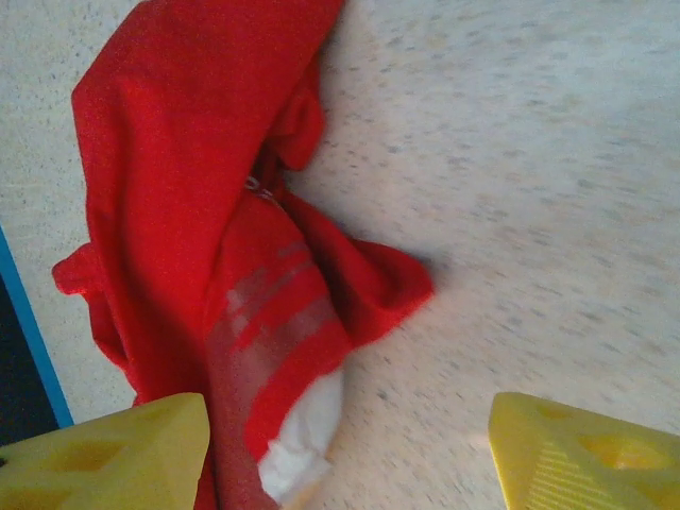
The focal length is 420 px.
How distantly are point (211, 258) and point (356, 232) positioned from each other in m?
0.070

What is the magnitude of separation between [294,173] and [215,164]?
0.195ft

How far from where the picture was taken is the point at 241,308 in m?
0.173

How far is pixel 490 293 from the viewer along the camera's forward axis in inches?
6.89

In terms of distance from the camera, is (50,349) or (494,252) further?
(50,349)

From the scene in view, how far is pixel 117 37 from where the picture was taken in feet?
0.577

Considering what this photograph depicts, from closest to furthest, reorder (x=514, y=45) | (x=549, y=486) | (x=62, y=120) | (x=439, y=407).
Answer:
(x=549, y=486)
(x=514, y=45)
(x=439, y=407)
(x=62, y=120)

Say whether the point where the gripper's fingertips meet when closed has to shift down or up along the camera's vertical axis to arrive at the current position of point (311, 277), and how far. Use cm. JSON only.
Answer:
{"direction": "up", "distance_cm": 2.7}

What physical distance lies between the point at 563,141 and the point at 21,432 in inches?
26.71

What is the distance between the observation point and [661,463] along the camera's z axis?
62 mm

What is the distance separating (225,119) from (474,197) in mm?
104

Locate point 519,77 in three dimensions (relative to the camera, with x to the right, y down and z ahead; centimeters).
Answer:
(6.4, -6.6, 15.0)

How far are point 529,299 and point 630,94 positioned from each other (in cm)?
7.9

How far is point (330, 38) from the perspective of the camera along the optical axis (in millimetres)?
188

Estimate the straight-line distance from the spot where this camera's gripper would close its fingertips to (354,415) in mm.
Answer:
152

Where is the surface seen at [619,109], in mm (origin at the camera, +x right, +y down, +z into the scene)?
(92, -49, 136)

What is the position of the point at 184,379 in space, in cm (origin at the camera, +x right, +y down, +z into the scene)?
(-7.2, 5.5, 19.0)

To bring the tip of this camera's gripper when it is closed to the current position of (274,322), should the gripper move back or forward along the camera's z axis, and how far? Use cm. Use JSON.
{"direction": "forward", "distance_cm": 8.1}

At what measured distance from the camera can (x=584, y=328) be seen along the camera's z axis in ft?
0.515

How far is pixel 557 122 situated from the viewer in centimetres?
14.7

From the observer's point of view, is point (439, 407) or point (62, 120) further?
point (62, 120)

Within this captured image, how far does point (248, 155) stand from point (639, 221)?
0.472ft

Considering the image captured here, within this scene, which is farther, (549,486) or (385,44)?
(385,44)

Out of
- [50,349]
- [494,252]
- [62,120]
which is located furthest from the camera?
[50,349]

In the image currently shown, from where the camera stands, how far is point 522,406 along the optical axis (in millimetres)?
80

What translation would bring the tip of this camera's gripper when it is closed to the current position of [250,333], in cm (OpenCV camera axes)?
(-3.9, -0.4, 7.9)

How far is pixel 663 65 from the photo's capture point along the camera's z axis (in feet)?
0.418
